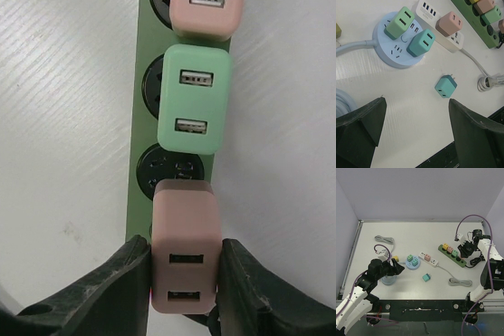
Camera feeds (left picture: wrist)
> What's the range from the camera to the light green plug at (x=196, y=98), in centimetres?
Depth: 13.2 centimetres.
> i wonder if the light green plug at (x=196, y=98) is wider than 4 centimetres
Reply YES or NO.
NO
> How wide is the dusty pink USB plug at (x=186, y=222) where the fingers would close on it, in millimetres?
25 millimetres
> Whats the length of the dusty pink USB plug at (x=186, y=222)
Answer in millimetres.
I'd put the dusty pink USB plug at (x=186, y=222) at 54 millimetres.
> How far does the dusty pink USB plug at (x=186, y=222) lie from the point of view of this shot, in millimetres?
About 129 millimetres from the camera.
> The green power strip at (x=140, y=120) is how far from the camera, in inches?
It's 7.2 inches away.
